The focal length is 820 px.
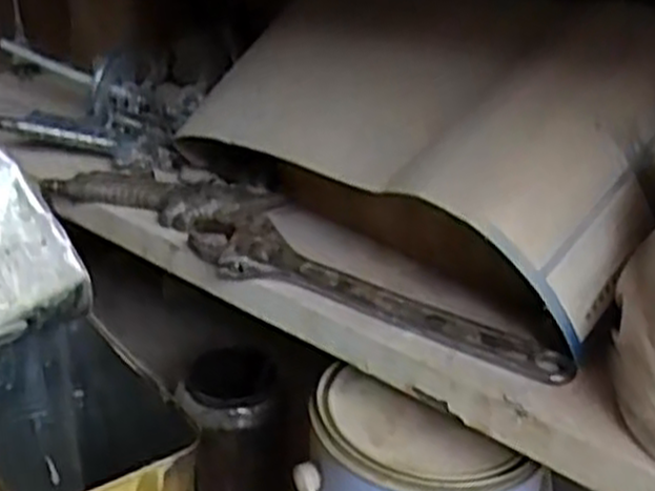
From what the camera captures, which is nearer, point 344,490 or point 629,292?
point 629,292

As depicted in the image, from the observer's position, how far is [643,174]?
0.511 metres

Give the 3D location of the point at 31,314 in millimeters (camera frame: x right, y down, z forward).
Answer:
(-177, 41, 494)

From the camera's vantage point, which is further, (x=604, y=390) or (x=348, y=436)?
(x=348, y=436)

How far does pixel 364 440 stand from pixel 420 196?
6.43 inches

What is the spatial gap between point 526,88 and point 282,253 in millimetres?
201

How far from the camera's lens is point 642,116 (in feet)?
1.685

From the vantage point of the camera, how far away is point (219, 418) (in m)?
0.680

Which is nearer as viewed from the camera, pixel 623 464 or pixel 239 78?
pixel 623 464

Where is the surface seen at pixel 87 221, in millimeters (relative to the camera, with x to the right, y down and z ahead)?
(-198, -20, 683)

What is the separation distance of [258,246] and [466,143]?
16.8 centimetres

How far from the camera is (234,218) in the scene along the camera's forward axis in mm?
622

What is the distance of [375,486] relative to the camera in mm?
512

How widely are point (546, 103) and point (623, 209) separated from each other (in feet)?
0.267

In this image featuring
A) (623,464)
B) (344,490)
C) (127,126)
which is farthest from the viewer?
(127,126)

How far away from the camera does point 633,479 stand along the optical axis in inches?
16.95

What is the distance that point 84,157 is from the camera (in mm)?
755

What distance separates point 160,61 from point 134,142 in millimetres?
162

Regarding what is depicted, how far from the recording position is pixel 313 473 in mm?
544

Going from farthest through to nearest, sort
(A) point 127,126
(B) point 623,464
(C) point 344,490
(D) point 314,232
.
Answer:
(A) point 127,126 > (D) point 314,232 > (C) point 344,490 > (B) point 623,464

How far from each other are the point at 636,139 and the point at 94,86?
516mm

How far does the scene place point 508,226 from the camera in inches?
18.61

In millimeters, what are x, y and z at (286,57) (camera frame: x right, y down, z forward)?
(-36, -166, 729)
